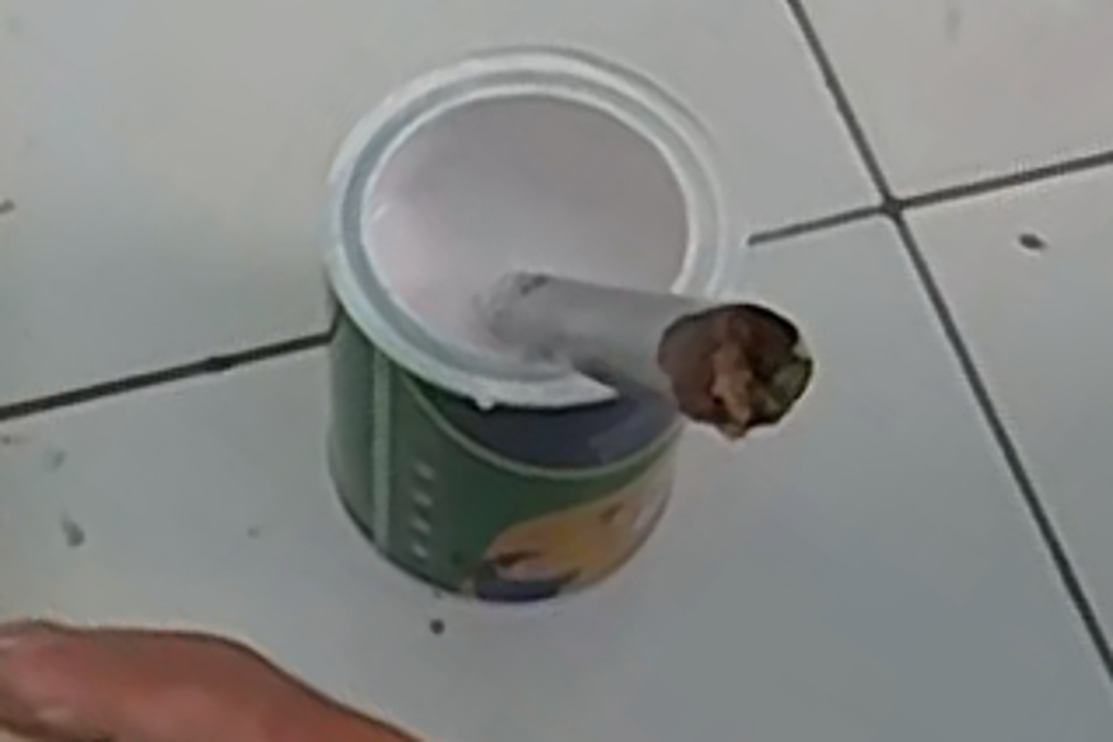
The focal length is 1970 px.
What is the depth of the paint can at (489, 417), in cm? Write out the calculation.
Edge pixels: (526, 53), (526, 604)
Actual size ≈ 14.3 cm
Size in the image = 604 - 53 = 551 px
Depth = focal length × actual size / size in the image = 1970 × 14.3 / 551 = 51.1 cm
